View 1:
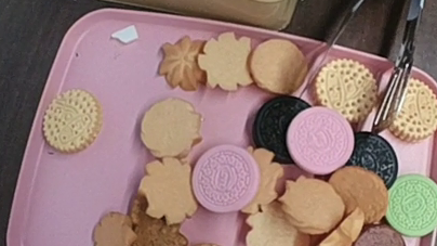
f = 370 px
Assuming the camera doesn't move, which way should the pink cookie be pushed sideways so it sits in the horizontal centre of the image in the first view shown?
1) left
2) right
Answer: 1
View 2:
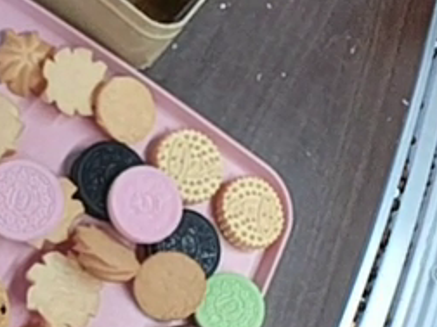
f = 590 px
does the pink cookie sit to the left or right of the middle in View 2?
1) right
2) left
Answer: 2
